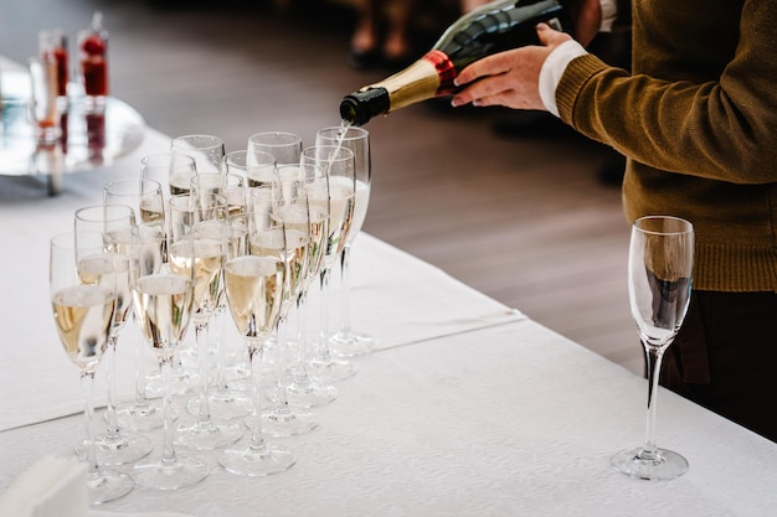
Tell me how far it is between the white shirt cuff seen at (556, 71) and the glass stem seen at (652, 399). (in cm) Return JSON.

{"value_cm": 40}

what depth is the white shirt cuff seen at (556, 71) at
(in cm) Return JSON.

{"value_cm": 184}

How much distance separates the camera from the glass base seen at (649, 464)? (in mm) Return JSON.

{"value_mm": 1587}

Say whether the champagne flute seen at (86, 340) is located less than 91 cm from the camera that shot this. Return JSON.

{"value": false}

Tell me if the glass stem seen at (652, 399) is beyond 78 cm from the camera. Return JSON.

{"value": true}

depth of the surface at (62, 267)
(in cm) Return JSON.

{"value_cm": 151}

